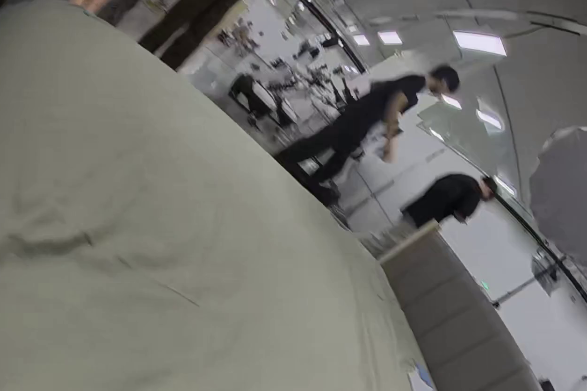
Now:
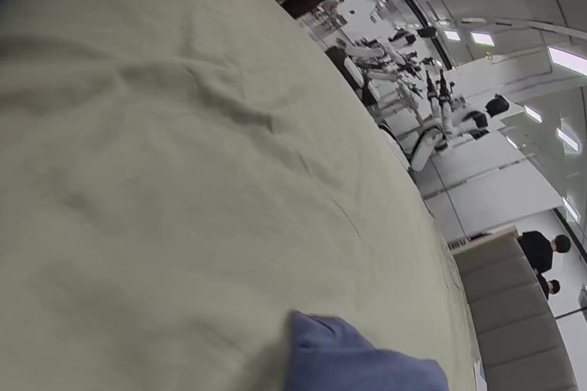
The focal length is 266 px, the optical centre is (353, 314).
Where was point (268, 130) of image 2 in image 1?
[88, 246]
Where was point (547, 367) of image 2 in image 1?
[494, 353]
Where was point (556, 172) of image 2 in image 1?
[483, 153]
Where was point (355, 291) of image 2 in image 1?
[184, 368]
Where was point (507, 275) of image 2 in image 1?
[436, 271]
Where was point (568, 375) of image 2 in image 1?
[518, 356]
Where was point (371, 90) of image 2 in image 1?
[286, 111]
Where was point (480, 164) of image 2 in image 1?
[404, 162]
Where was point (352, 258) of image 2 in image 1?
[182, 336]
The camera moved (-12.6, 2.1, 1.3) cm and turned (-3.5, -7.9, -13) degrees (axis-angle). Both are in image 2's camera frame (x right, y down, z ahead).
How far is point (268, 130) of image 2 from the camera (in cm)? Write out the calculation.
Same point in image 1: (88, 246)
Lens distortion: too large to triangulate
Depth ≈ 16.2 cm
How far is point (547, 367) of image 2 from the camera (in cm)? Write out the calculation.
Same point in image 1: (494, 353)
Lens distortion: too large to triangulate
Depth ≈ 79.7 cm
